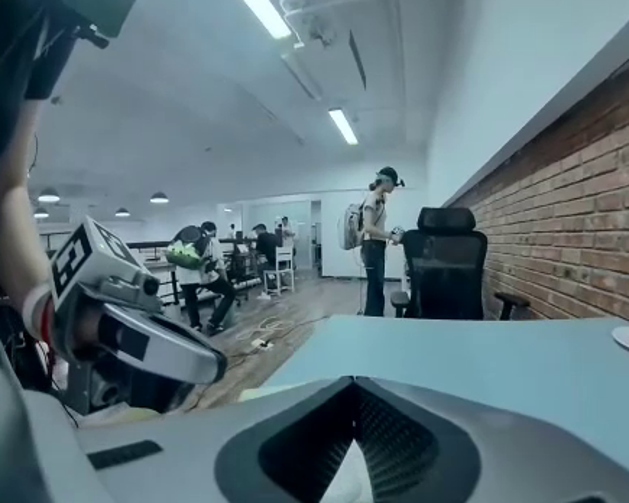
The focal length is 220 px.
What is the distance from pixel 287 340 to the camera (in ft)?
6.839

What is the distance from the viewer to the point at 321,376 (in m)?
0.277

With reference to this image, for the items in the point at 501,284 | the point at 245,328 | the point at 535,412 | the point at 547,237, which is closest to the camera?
the point at 535,412

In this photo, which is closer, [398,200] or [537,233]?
[537,233]

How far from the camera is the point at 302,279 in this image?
521.7 cm

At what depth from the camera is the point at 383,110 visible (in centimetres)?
332.3

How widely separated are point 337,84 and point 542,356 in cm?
367.8

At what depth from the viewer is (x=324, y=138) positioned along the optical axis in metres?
4.758

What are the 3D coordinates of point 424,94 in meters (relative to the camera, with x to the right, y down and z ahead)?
(1.477, -2.339, 2.597)

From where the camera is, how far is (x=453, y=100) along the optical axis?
1655 mm

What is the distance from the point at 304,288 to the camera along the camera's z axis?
4348 millimetres

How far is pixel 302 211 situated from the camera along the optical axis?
5.343 m

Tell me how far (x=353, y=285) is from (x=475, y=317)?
3305mm

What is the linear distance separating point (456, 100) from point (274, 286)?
393.9cm

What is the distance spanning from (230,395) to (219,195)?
5064 mm

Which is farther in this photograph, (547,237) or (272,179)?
(272,179)

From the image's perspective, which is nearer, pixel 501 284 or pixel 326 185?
pixel 501 284

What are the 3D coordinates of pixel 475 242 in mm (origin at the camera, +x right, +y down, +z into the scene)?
(947, -77, 1090)

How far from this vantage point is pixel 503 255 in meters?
1.033

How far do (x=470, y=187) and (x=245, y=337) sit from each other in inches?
102.56

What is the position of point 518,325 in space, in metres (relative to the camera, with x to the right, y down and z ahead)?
(0.445, 0.158, 0.335)

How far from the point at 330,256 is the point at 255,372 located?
3.775 meters

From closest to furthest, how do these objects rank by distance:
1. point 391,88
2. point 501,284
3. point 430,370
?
point 430,370 < point 501,284 < point 391,88
